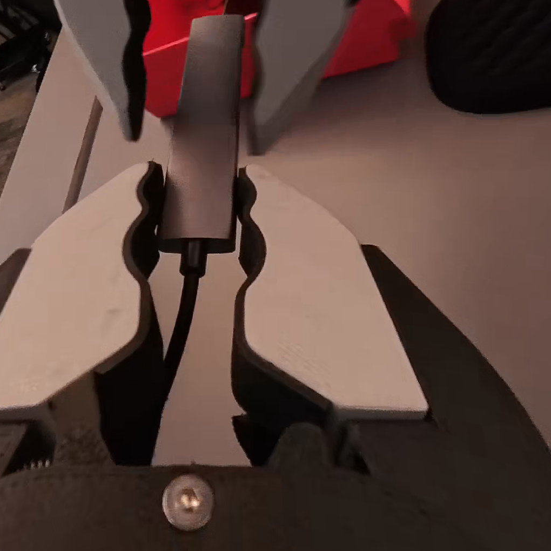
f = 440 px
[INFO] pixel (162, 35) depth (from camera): 0.475 m.
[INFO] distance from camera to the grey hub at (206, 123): 0.129 m.
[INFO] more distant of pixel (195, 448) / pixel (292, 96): Pixel (195, 448).
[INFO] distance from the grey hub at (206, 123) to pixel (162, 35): 0.441 m.
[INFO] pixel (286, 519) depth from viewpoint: 0.055 m.
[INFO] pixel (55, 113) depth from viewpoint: 0.576 m.
